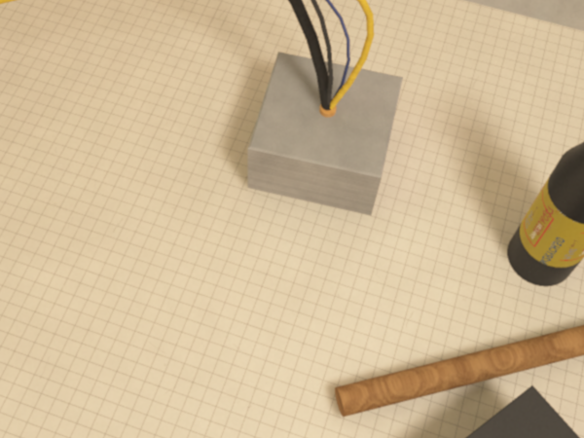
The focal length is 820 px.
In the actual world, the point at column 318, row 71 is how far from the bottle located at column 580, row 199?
about 23.9 cm

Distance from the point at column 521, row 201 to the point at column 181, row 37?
about 38.7 cm

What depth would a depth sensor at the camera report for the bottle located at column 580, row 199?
about 62.1 cm

